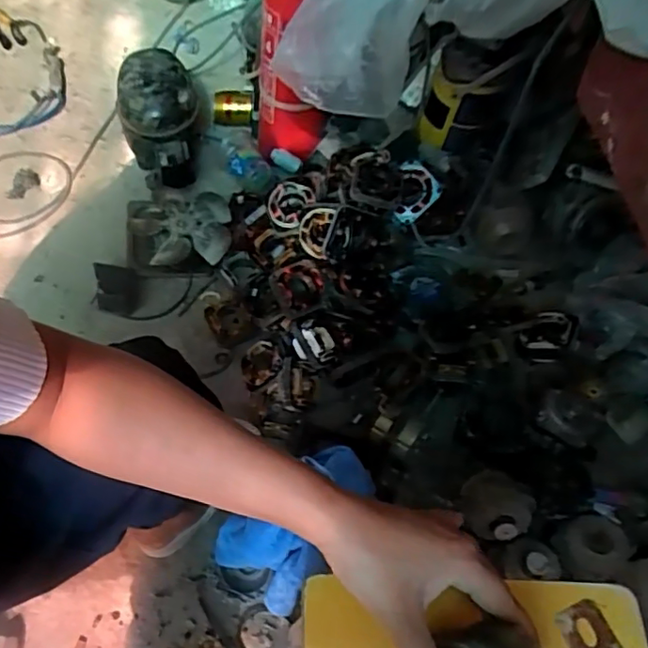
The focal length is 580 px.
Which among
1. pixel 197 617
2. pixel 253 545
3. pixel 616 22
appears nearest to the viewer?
pixel 616 22

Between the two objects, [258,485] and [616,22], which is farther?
[616,22]

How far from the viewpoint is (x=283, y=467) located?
35.3 centimetres

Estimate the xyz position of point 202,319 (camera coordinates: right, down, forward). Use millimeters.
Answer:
(-218, -5, 1015)

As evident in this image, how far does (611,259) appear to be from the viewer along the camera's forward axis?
3.537ft

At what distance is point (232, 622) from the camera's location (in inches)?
29.86

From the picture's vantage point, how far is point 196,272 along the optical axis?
41.93 inches

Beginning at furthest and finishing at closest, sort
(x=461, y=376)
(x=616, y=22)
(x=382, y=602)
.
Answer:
(x=461, y=376), (x=616, y=22), (x=382, y=602)

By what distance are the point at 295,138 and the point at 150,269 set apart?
379 millimetres

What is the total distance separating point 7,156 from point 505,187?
96.4 centimetres

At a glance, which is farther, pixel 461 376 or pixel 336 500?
pixel 461 376

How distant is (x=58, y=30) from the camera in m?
1.374

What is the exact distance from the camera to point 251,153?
3.747ft

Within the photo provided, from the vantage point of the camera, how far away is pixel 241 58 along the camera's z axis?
131.7 centimetres

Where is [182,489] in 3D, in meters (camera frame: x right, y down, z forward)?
(-0.093, 0.110, 0.362)

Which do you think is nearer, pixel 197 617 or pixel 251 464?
pixel 251 464

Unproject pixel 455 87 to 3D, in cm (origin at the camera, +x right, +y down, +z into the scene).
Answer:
(21.7, -40.4, 116.6)

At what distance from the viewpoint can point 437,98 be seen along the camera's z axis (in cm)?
119.3

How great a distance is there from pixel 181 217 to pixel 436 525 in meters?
0.803

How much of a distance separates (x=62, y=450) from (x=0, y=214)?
89.7 centimetres

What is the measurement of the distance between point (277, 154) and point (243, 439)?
35.54 inches

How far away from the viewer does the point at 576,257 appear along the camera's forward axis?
1.146 meters

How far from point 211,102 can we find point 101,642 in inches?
40.63
